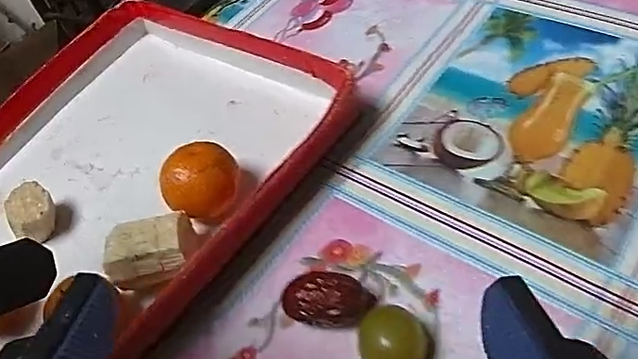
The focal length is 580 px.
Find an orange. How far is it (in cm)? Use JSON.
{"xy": [198, 175], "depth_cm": 25.2}
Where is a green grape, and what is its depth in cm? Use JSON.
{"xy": [392, 336], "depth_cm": 18.6}
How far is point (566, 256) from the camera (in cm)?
20.3
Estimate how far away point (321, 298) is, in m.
0.21
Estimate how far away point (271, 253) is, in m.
0.25
